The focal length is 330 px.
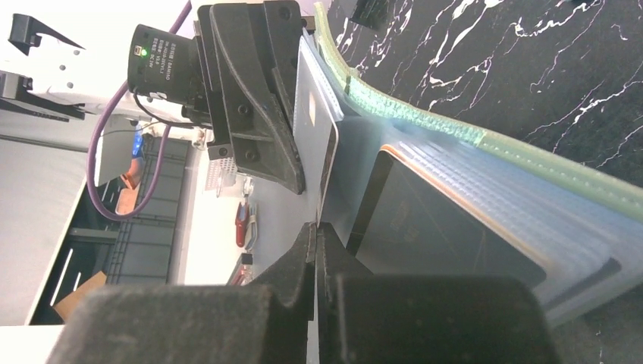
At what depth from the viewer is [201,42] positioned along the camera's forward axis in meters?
0.208

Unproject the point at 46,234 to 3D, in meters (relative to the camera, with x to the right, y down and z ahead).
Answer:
(-2.022, 0.362, 2.385)

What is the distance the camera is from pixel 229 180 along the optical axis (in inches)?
40.35

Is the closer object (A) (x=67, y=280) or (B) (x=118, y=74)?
(B) (x=118, y=74)

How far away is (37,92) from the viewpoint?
358 millimetres

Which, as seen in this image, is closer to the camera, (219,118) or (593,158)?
(593,158)

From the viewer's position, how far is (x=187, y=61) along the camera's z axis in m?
0.265

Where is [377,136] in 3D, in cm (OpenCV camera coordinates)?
(1.8, -1.6, 10.6)

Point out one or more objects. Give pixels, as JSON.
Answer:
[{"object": "black card", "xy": [440, 228]}, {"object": "thin pale grey-blue card", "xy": [318, 136]}]

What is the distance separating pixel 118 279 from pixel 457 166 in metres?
2.460

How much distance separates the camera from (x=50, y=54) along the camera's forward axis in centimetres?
35.4

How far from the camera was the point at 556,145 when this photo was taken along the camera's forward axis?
197 mm

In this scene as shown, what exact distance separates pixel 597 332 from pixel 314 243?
161 mm

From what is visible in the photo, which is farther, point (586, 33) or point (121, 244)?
point (121, 244)

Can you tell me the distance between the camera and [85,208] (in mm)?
2602

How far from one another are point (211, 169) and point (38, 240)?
221.7 centimetres

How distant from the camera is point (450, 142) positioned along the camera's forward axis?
0.100 meters

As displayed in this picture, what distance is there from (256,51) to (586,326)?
23.3 cm
